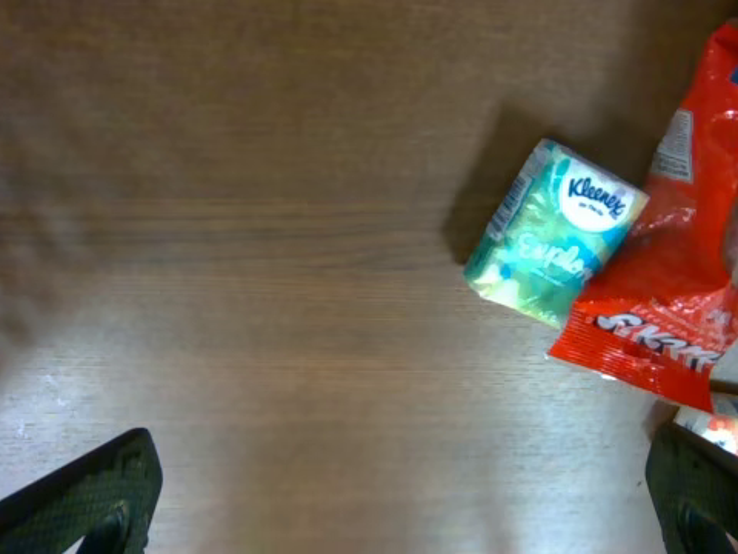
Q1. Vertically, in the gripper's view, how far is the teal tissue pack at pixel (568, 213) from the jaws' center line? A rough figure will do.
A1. Up by 3 millimeters

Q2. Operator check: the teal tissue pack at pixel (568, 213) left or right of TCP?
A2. Right

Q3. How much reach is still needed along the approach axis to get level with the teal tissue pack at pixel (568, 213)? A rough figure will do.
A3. 134 millimeters

